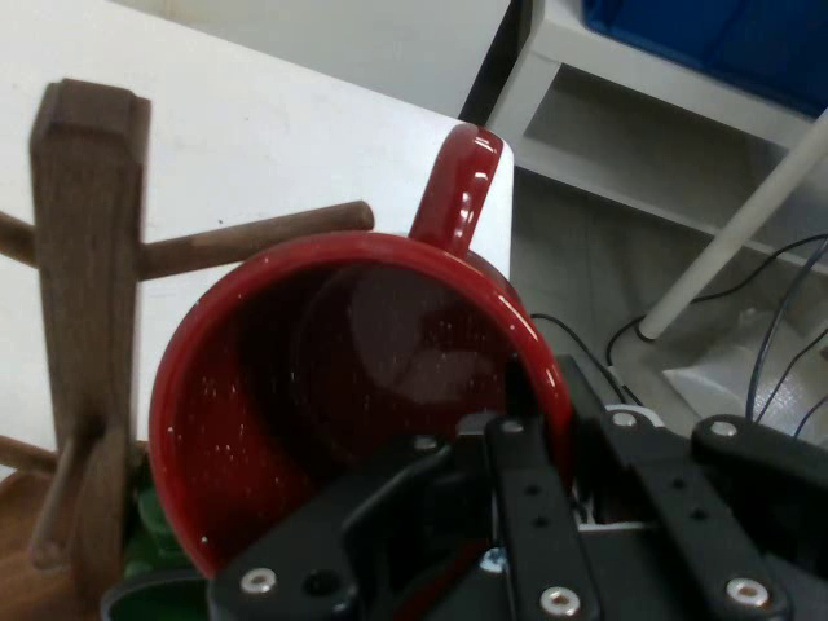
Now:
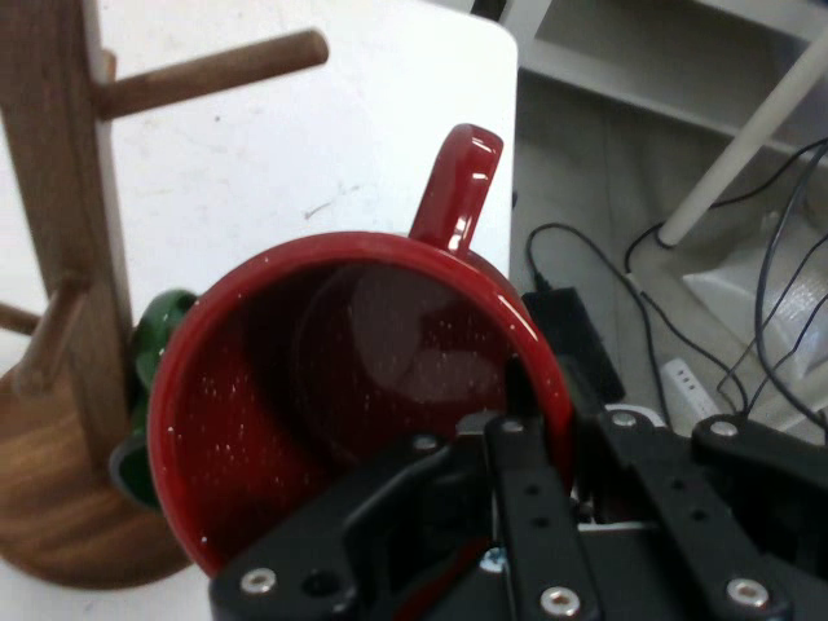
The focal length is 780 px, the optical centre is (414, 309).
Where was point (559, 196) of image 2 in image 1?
[543, 286]
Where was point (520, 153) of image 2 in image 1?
hidden
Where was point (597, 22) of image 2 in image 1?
[582, 123]
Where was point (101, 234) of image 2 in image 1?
[123, 385]
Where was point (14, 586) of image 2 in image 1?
out of view
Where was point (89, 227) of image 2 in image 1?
[113, 378]
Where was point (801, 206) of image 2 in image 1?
[777, 305]
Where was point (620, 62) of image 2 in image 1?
[604, 163]
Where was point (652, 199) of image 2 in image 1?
[633, 293]
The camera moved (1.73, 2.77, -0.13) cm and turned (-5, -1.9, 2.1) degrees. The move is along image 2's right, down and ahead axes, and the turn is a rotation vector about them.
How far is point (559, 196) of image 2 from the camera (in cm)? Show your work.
In image 1: (543, 286)
Lens distortion: small
With the camera's turn undone = (543, 286) rotated by (5, 1.9, -2.1) degrees = (568, 212)
Parallax in y = 212 - 196 = 16 px
Pixels from centre = 212 - 309 = -97 px
Depth = (focal length · move down - pixels from centre · move ahead) / parallax = (780 · 2.77 - (-97) · (-0.13)) / 16 = (2160.6 - 12.61) / 16 = 2147.99 / 16 = 134.2 cm
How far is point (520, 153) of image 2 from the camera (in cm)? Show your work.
In image 1: hidden, so can't triangulate
Depth ≈ 138.5 cm
